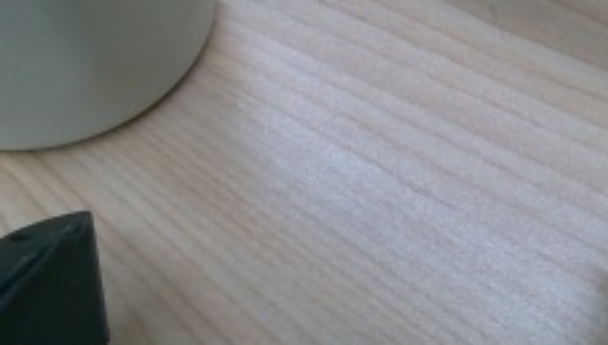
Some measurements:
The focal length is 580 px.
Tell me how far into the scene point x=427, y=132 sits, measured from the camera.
4.5 in
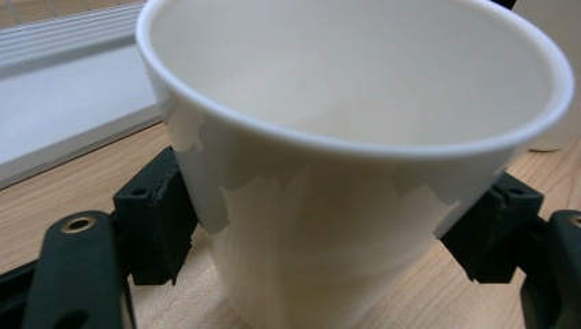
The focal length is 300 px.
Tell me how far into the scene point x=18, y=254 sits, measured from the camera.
5.0 in
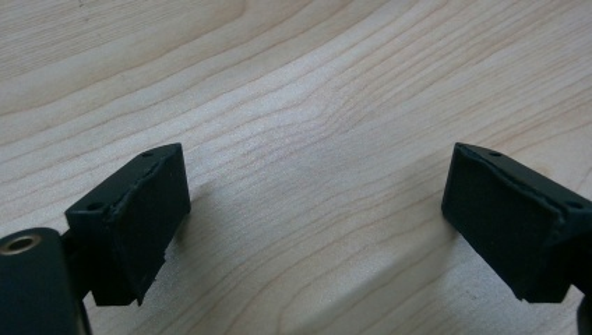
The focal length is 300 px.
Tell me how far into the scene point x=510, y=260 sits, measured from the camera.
2.8 in
